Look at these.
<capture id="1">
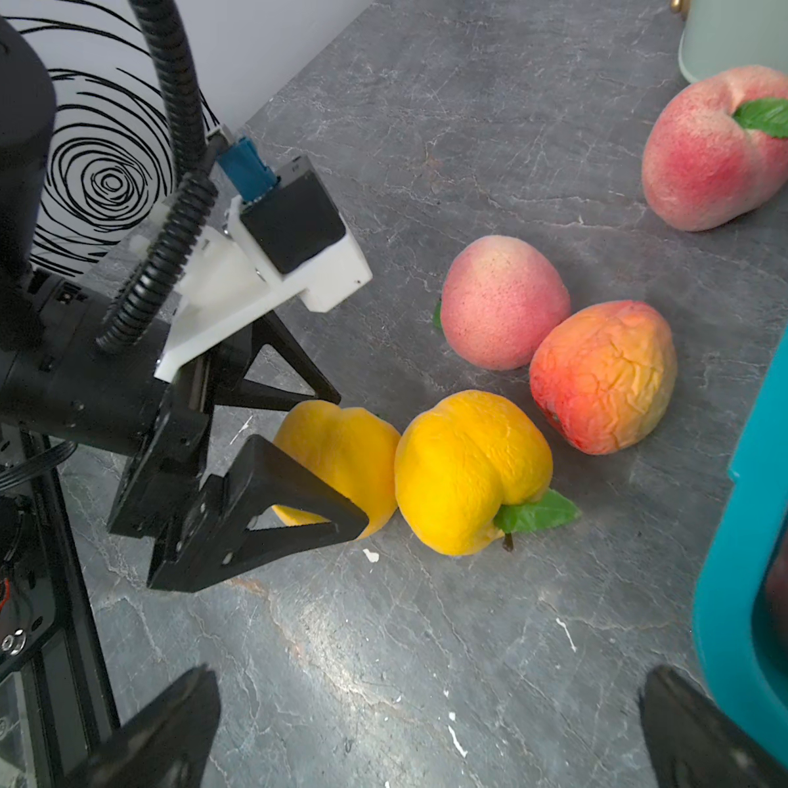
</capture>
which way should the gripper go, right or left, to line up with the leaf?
right
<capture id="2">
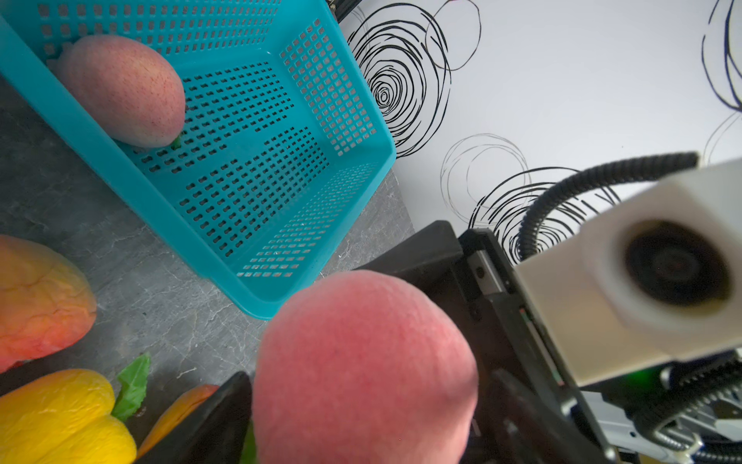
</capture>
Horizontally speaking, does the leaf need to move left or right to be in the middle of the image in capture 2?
right
